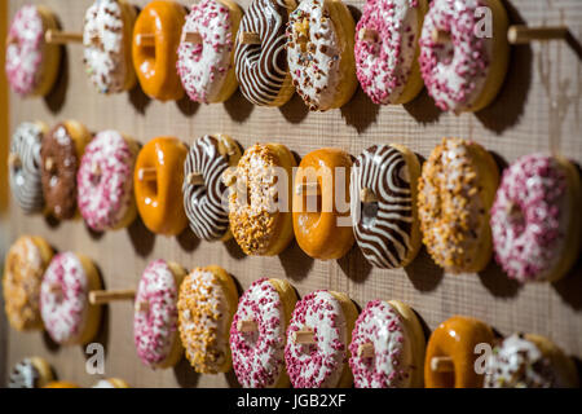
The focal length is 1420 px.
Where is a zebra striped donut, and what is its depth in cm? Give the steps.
Pixel: (387, 208)
Edges: (379, 145), (391, 268)
Span in the image = sqrt((391 - 379)^2 + (268 - 145)^2) = 124 px
Physical span ≈ 8.8 cm
Depth = focal length * physical span / span in the image = 1420 * 8.8 / 124 = 100.8 cm
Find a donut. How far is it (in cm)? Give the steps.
Pixel: (458, 205)
Edges: (457, 139), (458, 272)
Span in the image = sqrt((458 - 457)^2 + (272 - 139)^2) = 133 px
Physical span ≈ 9.1 cm
Depth = focal length * physical span / span in the image = 1420 * 9.1 / 133 = 97.2 cm
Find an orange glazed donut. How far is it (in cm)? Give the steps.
Pixel: (322, 205)
Edges: (322, 149), (323, 259)
Span in the image = sqrt((323 - 322)^2 + (259 - 149)^2) = 110 px
Physical span ≈ 8.3 cm
Depth = focal length * physical span / span in the image = 1420 * 8.3 / 110 = 107.1 cm
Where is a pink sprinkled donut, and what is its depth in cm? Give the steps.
Pixel: (261, 334)
Edges: (255, 387), (269, 280)
Span in the image = sqrt((269 - 255)^2 + (387 - 280)^2) = 108 px
Physical span ≈ 8.6 cm
Depth = focal length * physical span / span in the image = 1420 * 8.6 / 108 = 113.1 cm
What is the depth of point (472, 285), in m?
1.004
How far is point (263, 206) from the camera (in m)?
1.110
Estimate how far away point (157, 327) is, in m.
1.241
